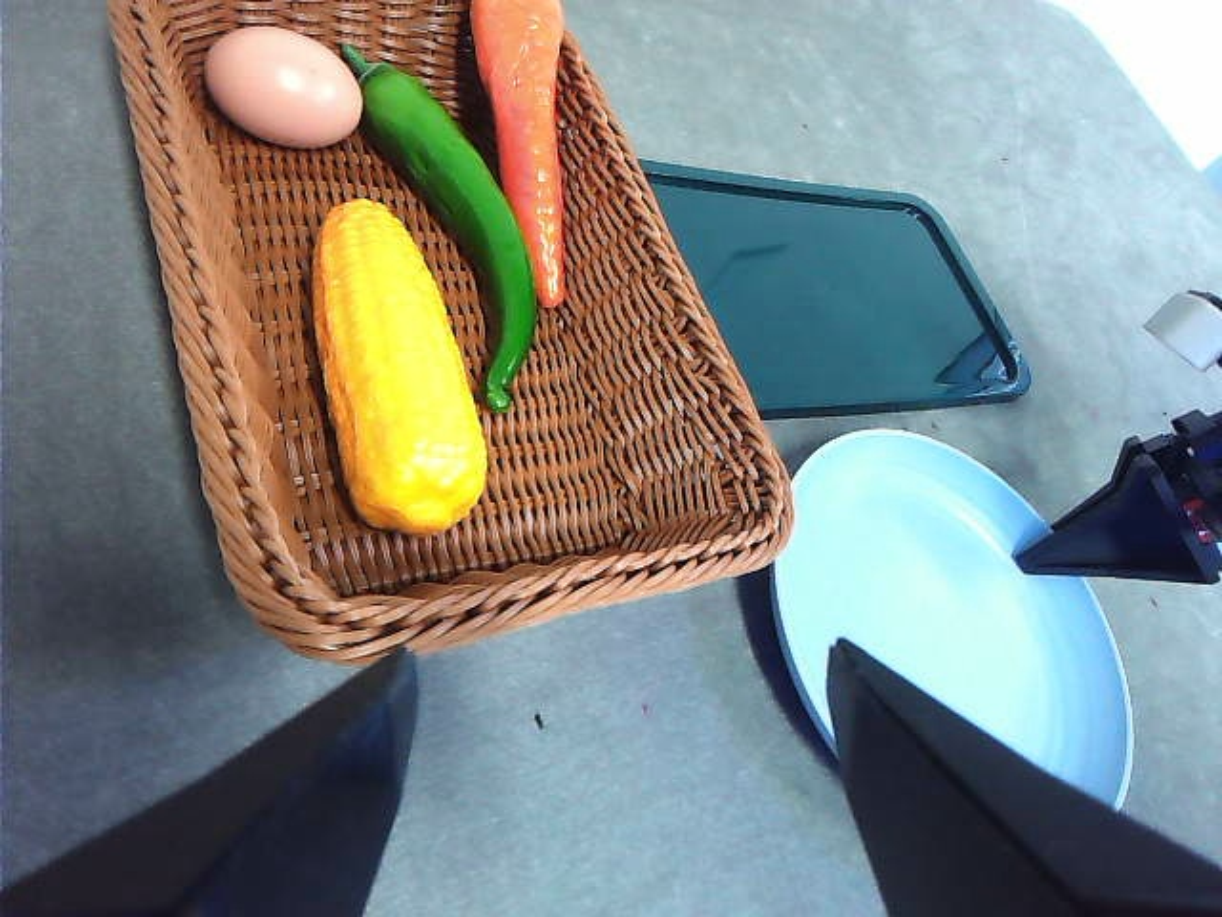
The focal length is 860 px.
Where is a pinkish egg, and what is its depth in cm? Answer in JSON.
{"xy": [283, 86], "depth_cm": 35.6}
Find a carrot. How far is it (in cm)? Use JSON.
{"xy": [526, 134], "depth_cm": 39.0}
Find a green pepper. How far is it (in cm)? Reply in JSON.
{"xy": [461, 191], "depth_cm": 38.0}
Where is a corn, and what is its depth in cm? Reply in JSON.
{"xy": [398, 365], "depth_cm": 28.9}
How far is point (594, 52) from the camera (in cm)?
54.9
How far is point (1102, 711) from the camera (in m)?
0.424
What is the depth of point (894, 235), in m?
0.593
